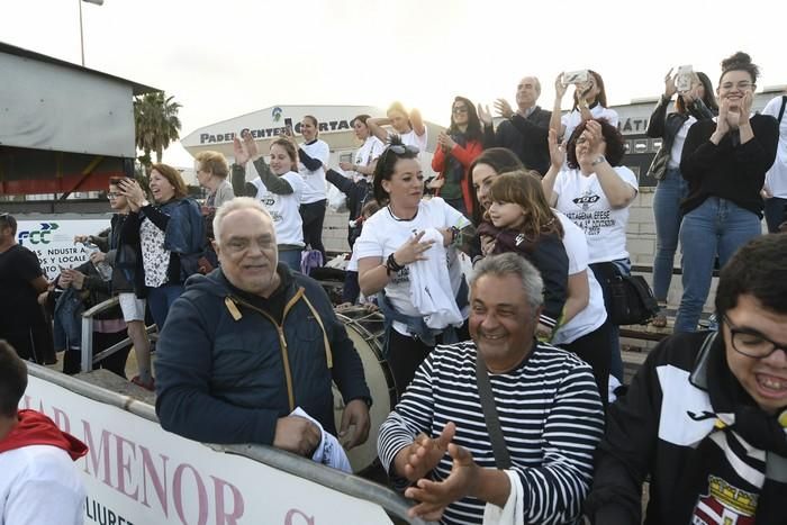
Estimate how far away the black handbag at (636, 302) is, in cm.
308.6
